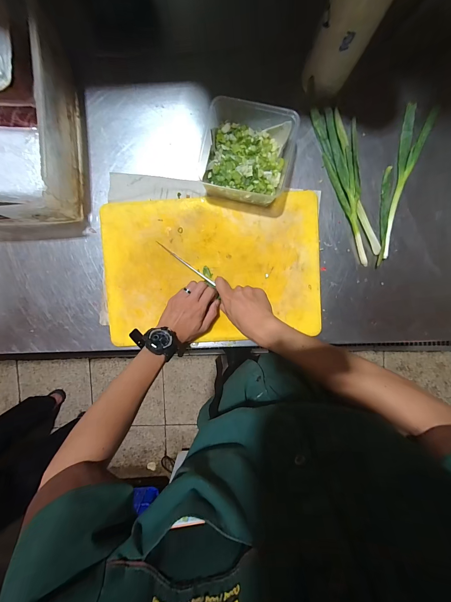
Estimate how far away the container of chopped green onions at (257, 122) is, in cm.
48.6
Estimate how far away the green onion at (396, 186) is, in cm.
51.3
